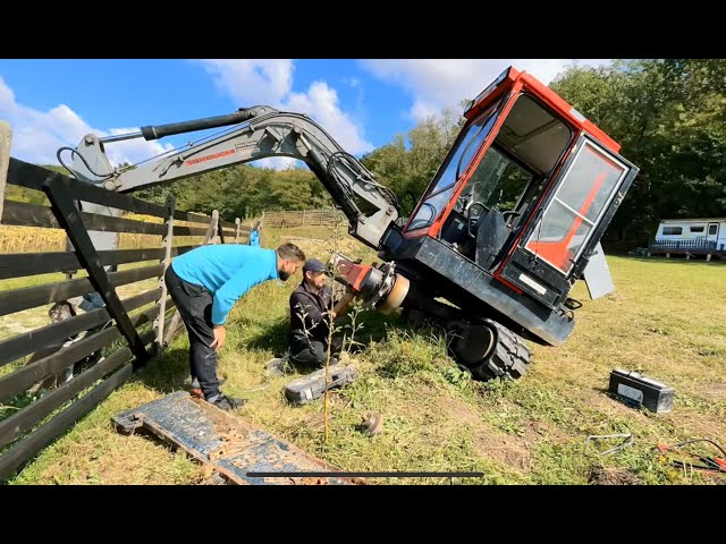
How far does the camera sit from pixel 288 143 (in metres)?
6.09

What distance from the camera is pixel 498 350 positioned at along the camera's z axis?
15.0ft

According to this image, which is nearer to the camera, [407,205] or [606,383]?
[606,383]

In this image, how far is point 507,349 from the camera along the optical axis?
15.2 ft

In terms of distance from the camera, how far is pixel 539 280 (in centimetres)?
471

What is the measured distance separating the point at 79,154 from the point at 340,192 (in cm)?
315

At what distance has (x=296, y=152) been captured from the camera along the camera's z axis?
6.14m

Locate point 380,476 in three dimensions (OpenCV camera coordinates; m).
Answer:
(0.10, 1.19, 2.65)

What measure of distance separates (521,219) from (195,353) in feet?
12.6

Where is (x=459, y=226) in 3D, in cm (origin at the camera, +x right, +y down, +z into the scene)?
(134, -63, 627)

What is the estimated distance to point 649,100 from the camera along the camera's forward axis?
33.3 meters

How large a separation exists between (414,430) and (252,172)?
206 feet

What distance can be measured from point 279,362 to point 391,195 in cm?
277

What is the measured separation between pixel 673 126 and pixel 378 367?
1404 inches

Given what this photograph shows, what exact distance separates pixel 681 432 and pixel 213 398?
4010mm

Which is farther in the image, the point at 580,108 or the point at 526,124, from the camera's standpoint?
the point at 580,108

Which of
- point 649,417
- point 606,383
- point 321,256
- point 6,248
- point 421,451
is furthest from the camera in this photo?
point 6,248

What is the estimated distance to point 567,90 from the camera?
3934 centimetres

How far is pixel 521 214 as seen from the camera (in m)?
5.91

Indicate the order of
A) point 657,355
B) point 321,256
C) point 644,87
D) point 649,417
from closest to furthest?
point 649,417 < point 657,355 < point 321,256 < point 644,87

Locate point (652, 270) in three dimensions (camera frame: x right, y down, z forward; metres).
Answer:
(11.85, -0.07, 18.59)

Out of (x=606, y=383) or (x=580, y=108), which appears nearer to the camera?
(x=606, y=383)

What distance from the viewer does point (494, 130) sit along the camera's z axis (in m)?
4.66
